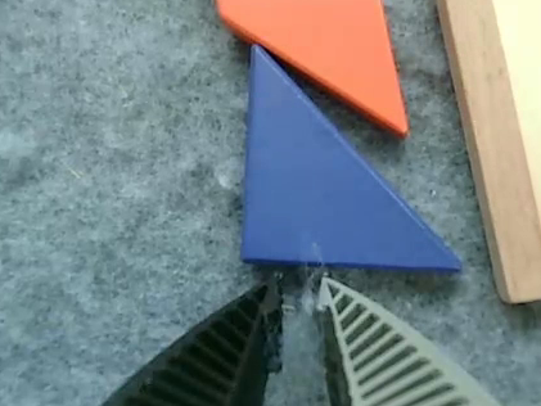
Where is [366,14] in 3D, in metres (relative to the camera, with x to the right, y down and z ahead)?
(0.021, -0.040, 0.124)

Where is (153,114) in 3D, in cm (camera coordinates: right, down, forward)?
(-2.7, -2.0, 13.8)

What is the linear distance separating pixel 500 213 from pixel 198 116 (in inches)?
2.78

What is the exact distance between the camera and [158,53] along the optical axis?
13.9cm

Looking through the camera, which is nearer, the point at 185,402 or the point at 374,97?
the point at 185,402

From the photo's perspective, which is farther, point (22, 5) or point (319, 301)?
point (22, 5)

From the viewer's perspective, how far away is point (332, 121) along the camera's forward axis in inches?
5.19

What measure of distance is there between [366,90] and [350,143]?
12 millimetres

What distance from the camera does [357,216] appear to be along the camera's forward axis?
121 mm

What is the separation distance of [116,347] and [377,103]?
81 millimetres

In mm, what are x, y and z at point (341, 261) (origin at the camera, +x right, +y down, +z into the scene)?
(15, 12, 122)

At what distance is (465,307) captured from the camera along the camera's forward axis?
4.96 inches

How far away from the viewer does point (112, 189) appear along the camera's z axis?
5.44 inches

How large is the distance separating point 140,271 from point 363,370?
2.47 inches

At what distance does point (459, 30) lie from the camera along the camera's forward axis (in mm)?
122

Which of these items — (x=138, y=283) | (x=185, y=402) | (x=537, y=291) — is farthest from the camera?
(x=138, y=283)

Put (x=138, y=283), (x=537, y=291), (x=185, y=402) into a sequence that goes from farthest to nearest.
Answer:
(x=138, y=283)
(x=537, y=291)
(x=185, y=402)

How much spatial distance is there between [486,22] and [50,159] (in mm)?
103

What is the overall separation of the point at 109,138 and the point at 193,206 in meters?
0.025

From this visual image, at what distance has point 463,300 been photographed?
0.414 feet

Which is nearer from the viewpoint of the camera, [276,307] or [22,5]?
[276,307]

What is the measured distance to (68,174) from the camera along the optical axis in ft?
0.459

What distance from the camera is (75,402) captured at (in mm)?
137
